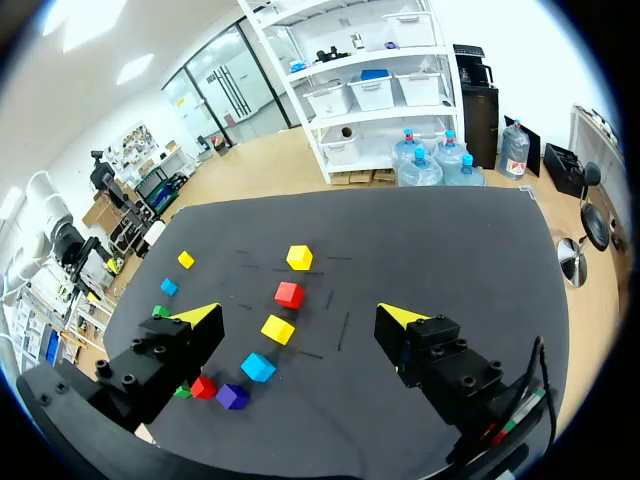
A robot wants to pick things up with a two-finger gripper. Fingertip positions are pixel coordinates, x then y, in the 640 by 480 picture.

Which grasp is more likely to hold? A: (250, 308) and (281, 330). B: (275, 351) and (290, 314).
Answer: B

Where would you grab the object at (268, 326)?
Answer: [[263, 321], [300, 344]]

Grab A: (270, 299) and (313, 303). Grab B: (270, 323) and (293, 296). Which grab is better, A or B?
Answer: A

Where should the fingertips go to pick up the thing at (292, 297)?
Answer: [[282, 313], [304, 285]]

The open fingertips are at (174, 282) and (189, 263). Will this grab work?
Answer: No

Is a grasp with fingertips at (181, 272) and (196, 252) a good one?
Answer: Yes

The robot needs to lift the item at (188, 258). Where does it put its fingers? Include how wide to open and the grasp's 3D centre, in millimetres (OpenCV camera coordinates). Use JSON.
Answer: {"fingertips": [[180, 272], [197, 251]], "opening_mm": 75, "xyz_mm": [-311, 79, 497]}

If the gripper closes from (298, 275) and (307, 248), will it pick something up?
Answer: Yes

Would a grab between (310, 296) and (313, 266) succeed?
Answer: No

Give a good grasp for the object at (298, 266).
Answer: [[293, 277], [308, 246]]

